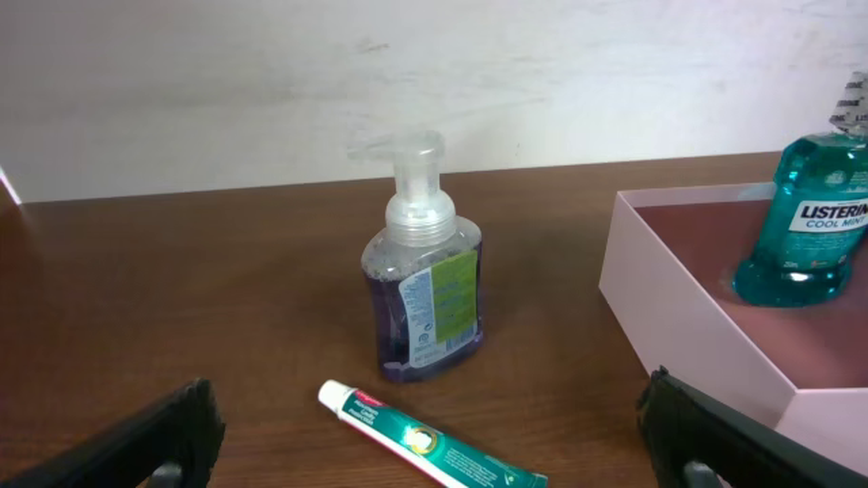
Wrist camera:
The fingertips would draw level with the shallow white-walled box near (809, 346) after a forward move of 18.0 cm.
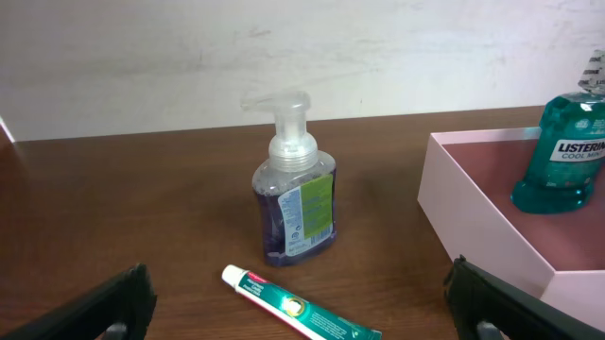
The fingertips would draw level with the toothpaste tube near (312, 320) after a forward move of 9.3 cm.
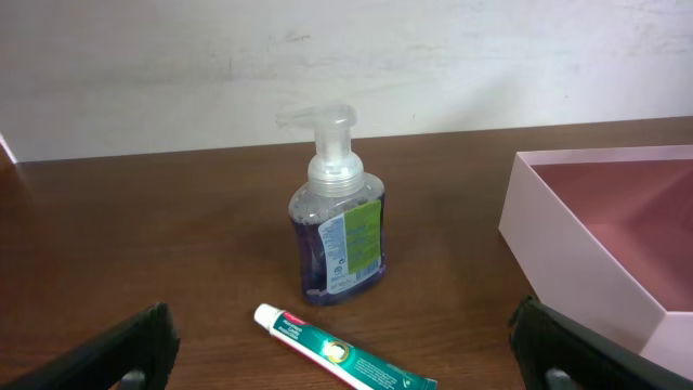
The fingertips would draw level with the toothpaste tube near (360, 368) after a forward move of 9.3 cm.
